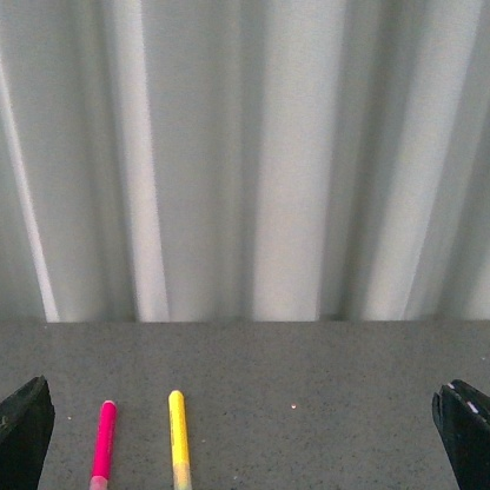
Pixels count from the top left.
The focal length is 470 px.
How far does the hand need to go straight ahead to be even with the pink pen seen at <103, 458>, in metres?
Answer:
Approx. 0.219 meters
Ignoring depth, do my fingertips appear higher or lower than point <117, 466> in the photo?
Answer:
Higher
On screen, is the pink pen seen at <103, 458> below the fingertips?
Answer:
Yes
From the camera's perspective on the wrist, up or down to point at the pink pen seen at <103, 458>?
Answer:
Down
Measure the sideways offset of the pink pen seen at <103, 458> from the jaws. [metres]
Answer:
Left: 0.097 meters
